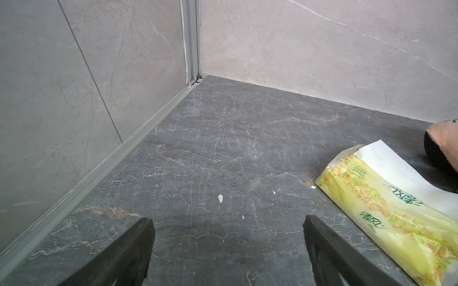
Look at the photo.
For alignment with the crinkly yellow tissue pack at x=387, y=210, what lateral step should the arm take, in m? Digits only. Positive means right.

0.159

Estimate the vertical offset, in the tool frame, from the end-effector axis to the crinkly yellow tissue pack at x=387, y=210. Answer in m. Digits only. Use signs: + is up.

-0.047

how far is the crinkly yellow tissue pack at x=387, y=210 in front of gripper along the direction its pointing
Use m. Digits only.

0.050

